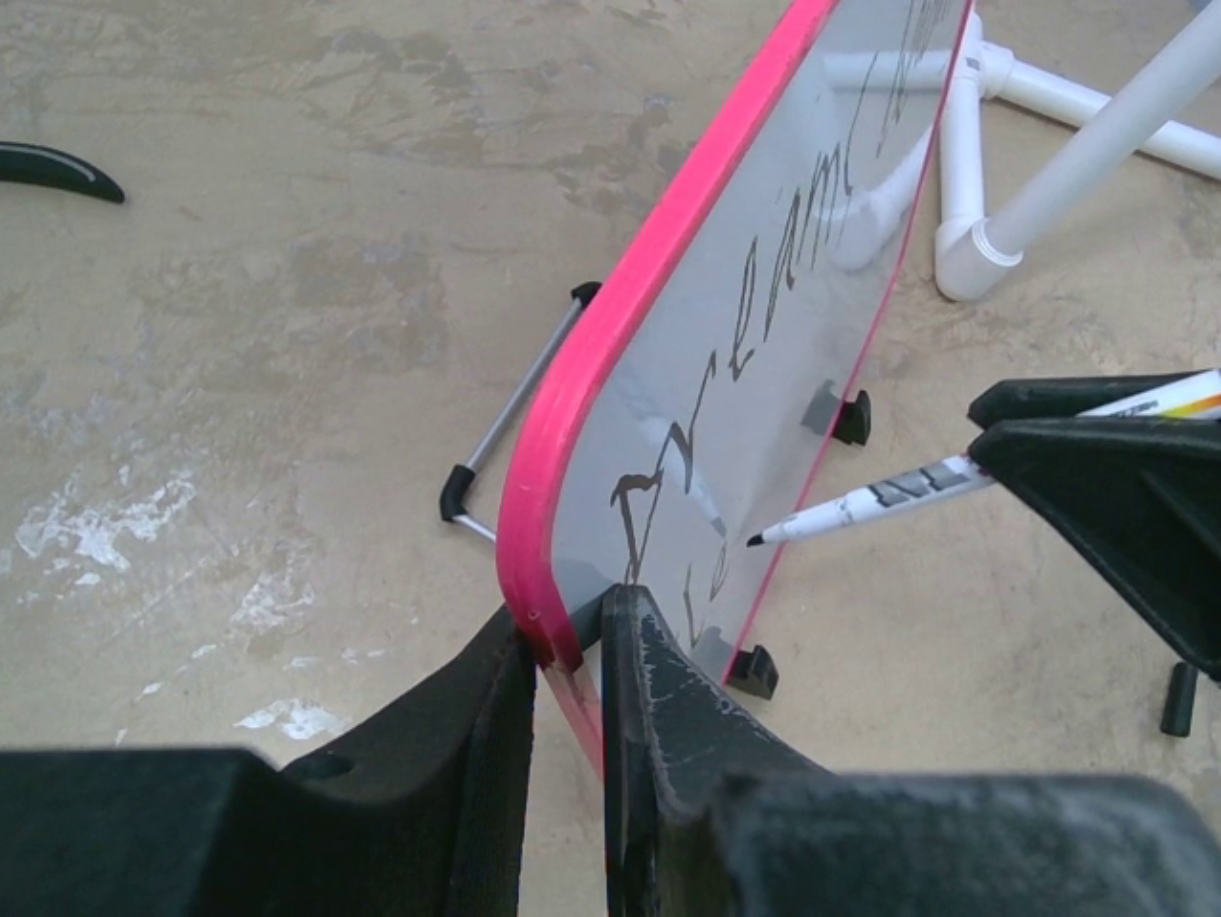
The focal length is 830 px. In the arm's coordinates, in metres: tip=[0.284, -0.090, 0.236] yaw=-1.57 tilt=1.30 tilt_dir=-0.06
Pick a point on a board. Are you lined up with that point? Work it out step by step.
Board: at (695, 381)
Spot straight below the gripper: (582, 599)
Gap right in the picture ≈ 0.017 m
Gap up in the picture ≈ 0.038 m
Picture right, in the arm's axes = (cos(yaw), sin(yaw)) = (cos(-1.57), sin(-1.57)) = (0.001, -1.000)
Picture up, in the arm's axes = (-sin(yaw), cos(yaw)) = (1.000, 0.001)
Move = gap right · picture right + gap up · picture up = 0.017 · (0.001, -1.000) + 0.038 · (1.000, 0.001) = (0.038, -0.017) m
Goal = tip + move = (0.284, -0.090) + (0.038, -0.017) = (0.322, -0.107) m
Distance to move = √(0.038² + (-0.017)²) = 0.042 m
Lined up (within 0.02 m)? 0.042 ≥ 0.02, so no
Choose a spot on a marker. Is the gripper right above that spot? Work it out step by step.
Marker: at (1197, 399)
Spot straight below the gripper: (582, 599)
Gap right in the picture ≈ 0.135 m
Gap up in the picture ≈ 0.050 m
Picture right, in the arm's axes = (cos(yaw), sin(yaw)) = (cos(-1.57), sin(-1.57)) = (0.001, -1.000)
Picture up, in the arm's axes = (-sin(yaw), cos(yaw)) = (1.000, 0.001)
Move = gap right · picture right + gap up · picture up = 0.135 · (0.001, -1.000) + 0.050 · (1.000, 0.001) = (0.050, -0.135) m
Goal = tip + move = (0.284, -0.090) + (0.050, -0.135) = (0.334, -0.225) m
Distance to move = √(0.050² + (-0.135)²) = 0.144 m
Lined up (within 0.02 m)? 0.144 ≥ 0.02, so no
